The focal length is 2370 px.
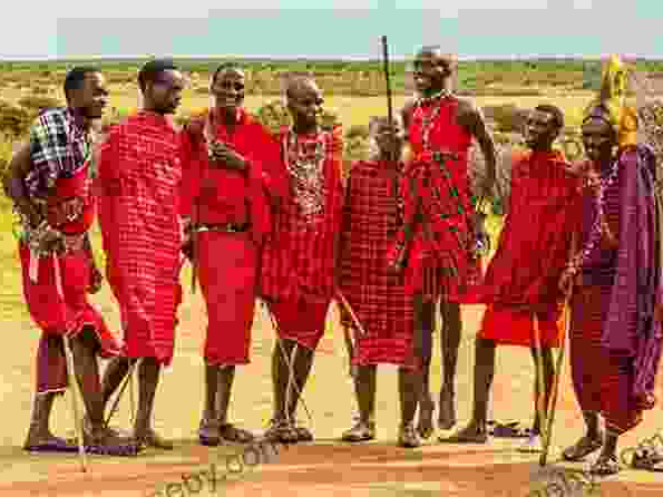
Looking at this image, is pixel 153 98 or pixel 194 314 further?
pixel 194 314

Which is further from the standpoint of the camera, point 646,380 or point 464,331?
point 464,331

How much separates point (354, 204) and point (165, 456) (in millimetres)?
1912

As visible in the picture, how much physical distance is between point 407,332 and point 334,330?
358 inches

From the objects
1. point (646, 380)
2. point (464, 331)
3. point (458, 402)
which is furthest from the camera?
point (464, 331)

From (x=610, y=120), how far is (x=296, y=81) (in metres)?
1.87

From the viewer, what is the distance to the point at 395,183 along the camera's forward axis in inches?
536

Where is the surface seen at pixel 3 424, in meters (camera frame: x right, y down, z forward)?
(-2.08, 1.12, 15.10)

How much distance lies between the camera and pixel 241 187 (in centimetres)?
1334

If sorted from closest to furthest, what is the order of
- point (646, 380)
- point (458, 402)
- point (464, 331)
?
point (646, 380), point (458, 402), point (464, 331)

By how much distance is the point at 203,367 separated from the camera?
18991mm

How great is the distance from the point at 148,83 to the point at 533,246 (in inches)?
93.5

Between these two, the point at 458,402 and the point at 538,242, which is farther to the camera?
the point at 458,402

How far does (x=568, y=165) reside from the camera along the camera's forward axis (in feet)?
44.6

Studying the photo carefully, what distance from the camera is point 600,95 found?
1269 cm

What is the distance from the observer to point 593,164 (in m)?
12.7

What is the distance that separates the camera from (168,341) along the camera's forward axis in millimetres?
12927

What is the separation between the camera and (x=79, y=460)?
41.1 ft

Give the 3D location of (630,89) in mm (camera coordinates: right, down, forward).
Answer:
(2804, -1491, 22300)

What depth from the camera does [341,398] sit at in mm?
17278

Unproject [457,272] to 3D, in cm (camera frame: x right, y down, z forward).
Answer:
(72, 14, 1354)

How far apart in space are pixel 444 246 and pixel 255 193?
3.74ft

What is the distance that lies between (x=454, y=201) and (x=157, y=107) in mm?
1826
